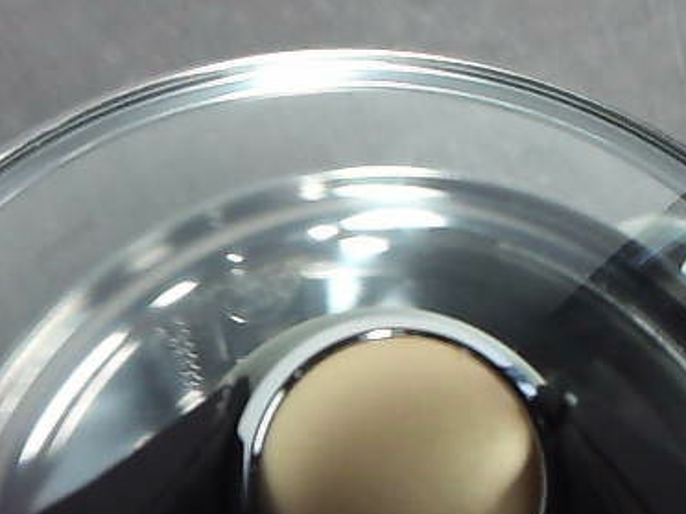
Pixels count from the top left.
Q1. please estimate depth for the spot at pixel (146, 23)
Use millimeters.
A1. Approx. 524 millimeters.

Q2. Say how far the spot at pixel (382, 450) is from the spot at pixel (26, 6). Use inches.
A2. Approx. 19.8 inches.

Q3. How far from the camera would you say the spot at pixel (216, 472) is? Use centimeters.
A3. Approx. 10.6 centimeters.

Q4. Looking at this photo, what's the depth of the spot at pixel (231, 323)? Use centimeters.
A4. Approx. 17.8 centimeters.

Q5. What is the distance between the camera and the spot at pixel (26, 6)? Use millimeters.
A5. Approx. 530 millimeters.

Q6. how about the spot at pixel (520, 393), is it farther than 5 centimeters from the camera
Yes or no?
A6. Yes.

